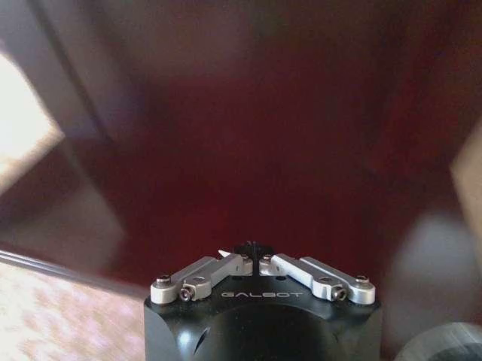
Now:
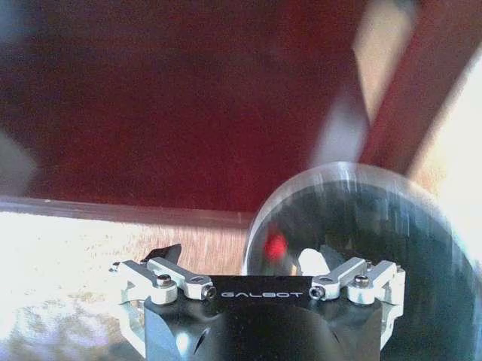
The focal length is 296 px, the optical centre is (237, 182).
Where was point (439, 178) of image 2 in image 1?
out of view
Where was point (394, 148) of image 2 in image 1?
out of view
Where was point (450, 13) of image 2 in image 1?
out of view
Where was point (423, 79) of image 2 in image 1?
out of view
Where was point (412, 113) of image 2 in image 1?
out of view
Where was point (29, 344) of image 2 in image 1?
out of view
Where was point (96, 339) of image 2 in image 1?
out of view
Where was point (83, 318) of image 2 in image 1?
out of view
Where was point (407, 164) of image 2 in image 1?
out of view
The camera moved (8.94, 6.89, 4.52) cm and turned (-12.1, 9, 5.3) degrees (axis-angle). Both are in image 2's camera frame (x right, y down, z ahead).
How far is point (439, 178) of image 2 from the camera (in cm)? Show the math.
Match in image 1: out of view, so can't triangulate
Depth by eye ≈ 62.4 cm
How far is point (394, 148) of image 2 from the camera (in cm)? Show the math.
Match in image 1: out of view, so can't triangulate
Depth by eye ≈ 37.8 cm
